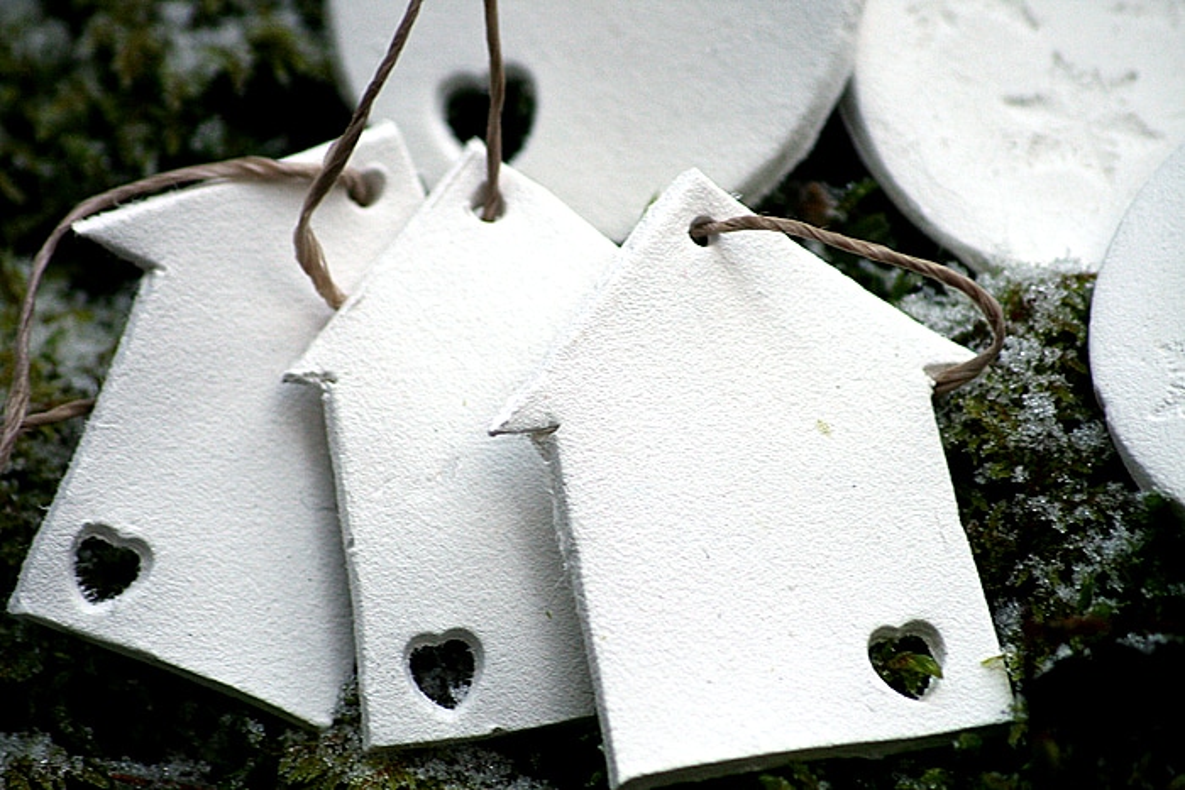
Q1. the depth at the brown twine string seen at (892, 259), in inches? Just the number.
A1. 7.4

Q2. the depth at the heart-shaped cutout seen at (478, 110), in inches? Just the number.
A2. 9.5

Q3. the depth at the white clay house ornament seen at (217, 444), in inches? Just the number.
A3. 7.7

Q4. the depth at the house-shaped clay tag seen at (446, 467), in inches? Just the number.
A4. 7.4

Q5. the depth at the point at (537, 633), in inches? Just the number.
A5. 7.2

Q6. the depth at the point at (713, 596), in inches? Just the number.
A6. 6.8

